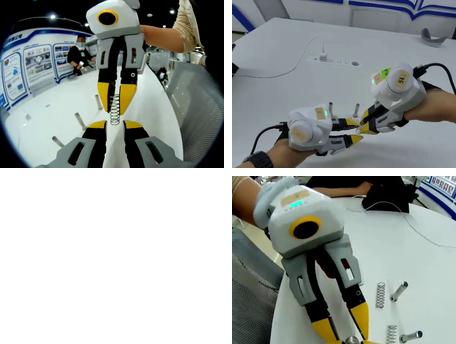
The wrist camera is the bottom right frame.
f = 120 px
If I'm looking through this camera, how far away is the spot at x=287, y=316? 20.0 cm.
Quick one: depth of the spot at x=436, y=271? 27.8 cm.
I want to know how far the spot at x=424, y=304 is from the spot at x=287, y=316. 28.7 cm.
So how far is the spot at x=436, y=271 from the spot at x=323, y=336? 33.4 cm.
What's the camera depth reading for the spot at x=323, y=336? 11.6 cm.
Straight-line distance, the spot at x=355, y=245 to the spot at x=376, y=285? 13.0 cm.
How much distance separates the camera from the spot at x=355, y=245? 33.0 cm.
